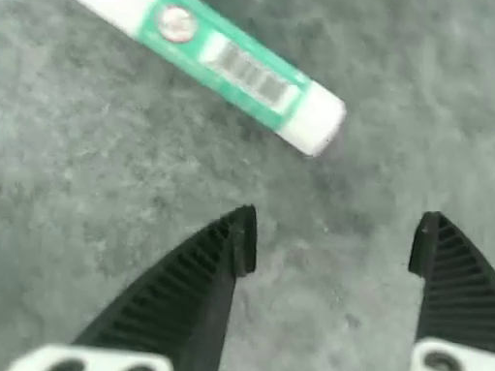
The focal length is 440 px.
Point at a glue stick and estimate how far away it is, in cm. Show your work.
Position in the image: (205, 54)
Edges: (186, 71), (223, 18)
Span in the image = √((223 - 186)² + (71 - 18)²) = 65 px
Physical span ≈ 1.8 cm
Depth = focal length · physical span / span in the image = 440 · 1.8 / 65 = 12.2 cm
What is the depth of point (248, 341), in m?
0.172
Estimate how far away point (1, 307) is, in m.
0.164
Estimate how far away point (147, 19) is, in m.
0.115
